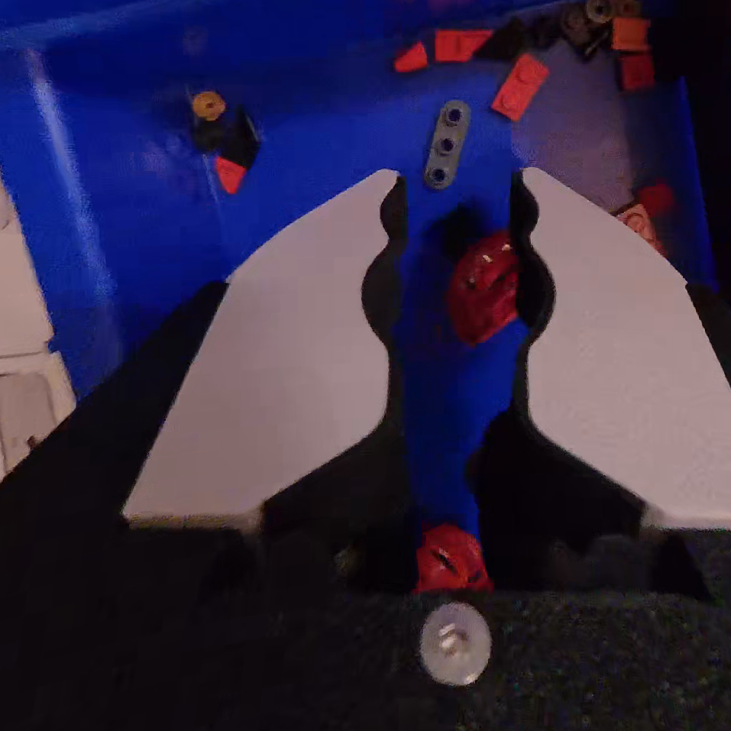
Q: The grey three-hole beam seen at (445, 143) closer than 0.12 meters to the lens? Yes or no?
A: No
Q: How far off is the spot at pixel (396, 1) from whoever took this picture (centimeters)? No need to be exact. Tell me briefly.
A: From the viewpoint of this photo, the spot at pixel (396, 1) is 12 centimeters away.
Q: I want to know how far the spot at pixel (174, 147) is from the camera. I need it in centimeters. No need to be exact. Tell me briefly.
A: The camera sees the spot at pixel (174, 147) at a depth of 16 centimeters.
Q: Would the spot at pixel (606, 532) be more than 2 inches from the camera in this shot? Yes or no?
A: Yes
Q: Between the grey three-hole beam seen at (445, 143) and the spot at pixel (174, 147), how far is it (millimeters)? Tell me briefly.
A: Straight-line distance, the spot at pixel (174, 147) to the grey three-hole beam seen at (445, 143): 68 millimeters.
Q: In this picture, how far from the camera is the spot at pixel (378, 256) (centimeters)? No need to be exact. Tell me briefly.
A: The distance between the lens and the spot at pixel (378, 256) is 10 centimeters.
